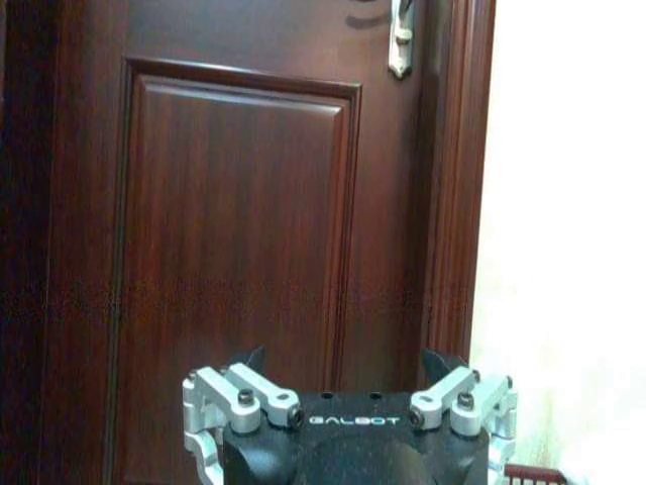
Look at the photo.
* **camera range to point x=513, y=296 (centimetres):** 54
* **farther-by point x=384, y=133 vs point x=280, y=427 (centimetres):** 50
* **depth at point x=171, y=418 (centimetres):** 64
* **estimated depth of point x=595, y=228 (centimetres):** 54
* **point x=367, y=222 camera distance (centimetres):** 63
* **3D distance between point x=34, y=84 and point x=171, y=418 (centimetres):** 51
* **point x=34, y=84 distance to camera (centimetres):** 56
